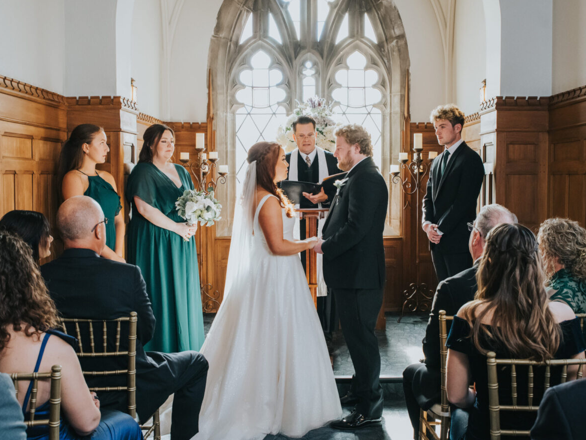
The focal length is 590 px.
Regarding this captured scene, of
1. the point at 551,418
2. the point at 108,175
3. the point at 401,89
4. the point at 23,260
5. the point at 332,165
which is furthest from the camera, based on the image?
the point at 401,89

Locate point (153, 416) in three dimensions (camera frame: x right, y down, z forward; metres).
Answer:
(-0.63, 0.88, 2.68)

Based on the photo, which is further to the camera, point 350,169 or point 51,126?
point 51,126

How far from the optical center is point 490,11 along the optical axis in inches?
175

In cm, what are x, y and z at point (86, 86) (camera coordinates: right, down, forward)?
(-150, -97, 431)

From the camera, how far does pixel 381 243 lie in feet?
10.8

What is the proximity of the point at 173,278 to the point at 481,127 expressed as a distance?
2.67m

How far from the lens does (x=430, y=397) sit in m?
2.44

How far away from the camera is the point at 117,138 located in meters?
4.30

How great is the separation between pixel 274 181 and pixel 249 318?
2.51 feet

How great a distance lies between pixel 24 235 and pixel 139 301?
510 millimetres

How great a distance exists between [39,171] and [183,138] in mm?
2724

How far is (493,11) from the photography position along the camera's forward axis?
441 centimetres

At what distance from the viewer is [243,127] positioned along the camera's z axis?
265 inches

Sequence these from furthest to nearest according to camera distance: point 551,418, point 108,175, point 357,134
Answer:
point 108,175, point 357,134, point 551,418

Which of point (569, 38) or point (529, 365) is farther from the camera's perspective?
point (569, 38)

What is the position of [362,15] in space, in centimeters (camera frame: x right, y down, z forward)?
(78, -228, 655)

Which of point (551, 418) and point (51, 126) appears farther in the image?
point (51, 126)

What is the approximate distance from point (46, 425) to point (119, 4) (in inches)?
134

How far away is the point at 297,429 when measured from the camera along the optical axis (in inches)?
122

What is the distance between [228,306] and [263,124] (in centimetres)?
376

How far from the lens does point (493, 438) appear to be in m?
1.69

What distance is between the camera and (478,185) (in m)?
4.11
